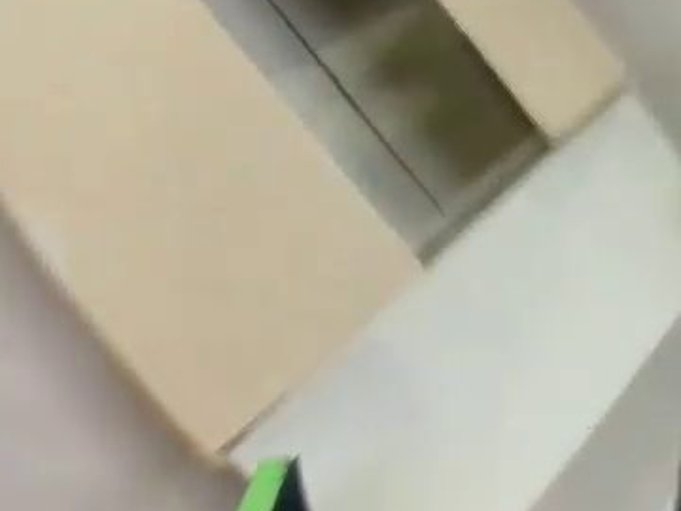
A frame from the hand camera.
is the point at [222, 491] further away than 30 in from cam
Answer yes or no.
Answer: No
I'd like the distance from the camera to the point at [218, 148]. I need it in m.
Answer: Roughly 0.289 m
